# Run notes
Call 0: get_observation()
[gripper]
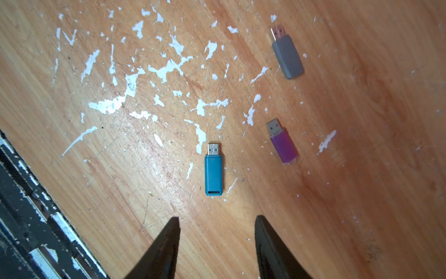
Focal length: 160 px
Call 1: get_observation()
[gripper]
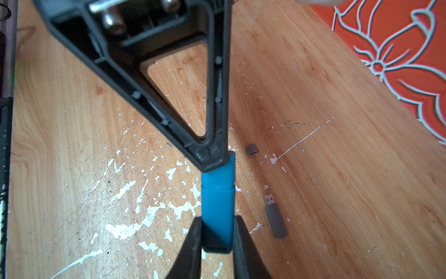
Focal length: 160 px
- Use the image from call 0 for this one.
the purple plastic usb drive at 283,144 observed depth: 6.8 inches
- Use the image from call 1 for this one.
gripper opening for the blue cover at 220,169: 0.8 inches
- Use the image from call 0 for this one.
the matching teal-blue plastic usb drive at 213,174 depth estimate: 6.8 inches
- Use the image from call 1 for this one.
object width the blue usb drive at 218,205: 0.8 inches
